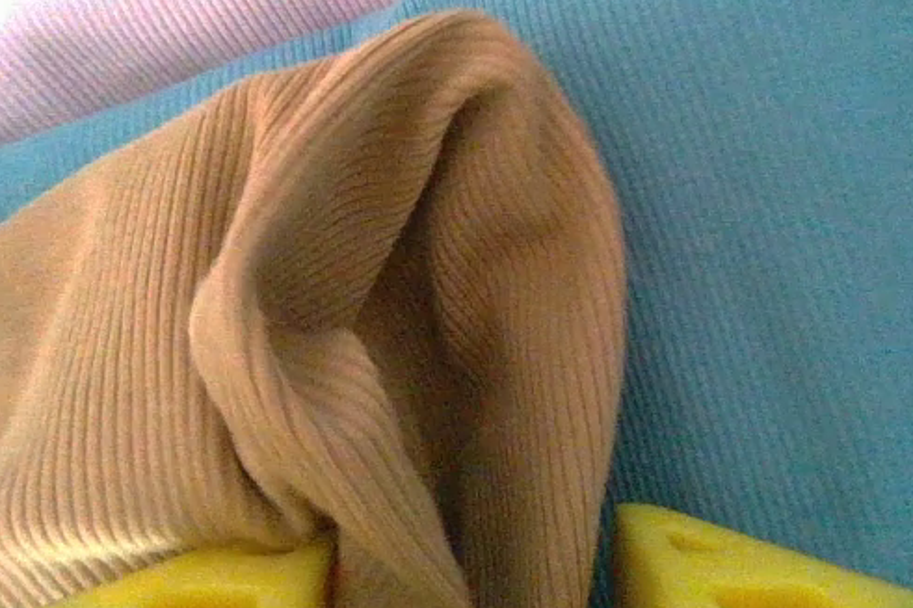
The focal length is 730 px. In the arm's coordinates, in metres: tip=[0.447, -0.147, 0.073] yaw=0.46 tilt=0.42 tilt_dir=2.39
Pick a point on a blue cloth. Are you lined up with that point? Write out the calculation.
Blue cloth: at (804, 26)
Going straight down, the gripper lands at: (482, 545)
Offset right in the image: about 0.040 m
Offset up in the image: about 0.065 m
Image right, in the arm's axes = (cos(yaw), sin(yaw)) = (cos(0.46), sin(0.46)) = (0.896, 0.444)
Image up, in the arm's axes = (-sin(yaw), cos(yaw)) = (-0.444, 0.896)
Move = offset right * image right + offset up * image up = 0.040 * (0.896, 0.444) + 0.065 * (-0.444, 0.896) = (0.007, 0.076) m
Target = tip + move = (0.447, -0.147) + (0.007, 0.076) = (0.454, -0.071) m
Distance to move = sqrt(0.007^2 + 0.076^2) = 0.076 m
Lined up (within 0.02 m)? 0.076 >= 0.02, so no
